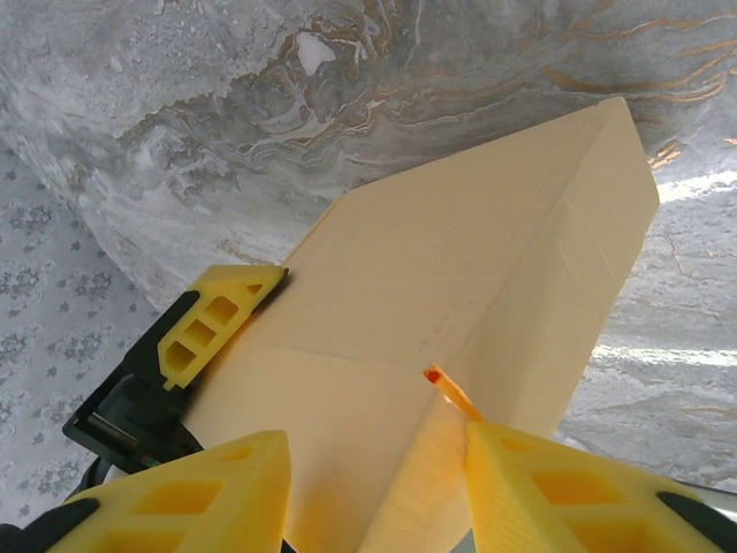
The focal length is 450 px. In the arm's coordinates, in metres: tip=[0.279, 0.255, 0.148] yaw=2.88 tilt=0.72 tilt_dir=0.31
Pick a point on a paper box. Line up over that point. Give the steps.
Paper box: at (481, 262)
Where the gripper would land: (375, 447)
Offset right in the image ~ -0.004 m
Offset up in the image ~ 0.010 m
Image right, in the arm's axes = (cos(yaw), sin(yaw)) = (cos(2.88), sin(2.88)) = (-0.966, 0.259)
Image up, in the arm's axes = (-sin(yaw), cos(yaw)) = (-0.259, -0.966)
Move = offset right * image right + offset up * image up = -0.004 * (-0.966, 0.259) + 0.010 * (-0.259, -0.966) = (0.001, -0.011) m
Target = tip + move = (0.279, 0.255) + (0.001, -0.011) = (0.280, 0.244) m
Distance to move = sqrt(0.001**2 + (-0.011)**2) = 0.011 m
Lined up before moving (within 0.02 m)? 0.011 < 0.02, so yes
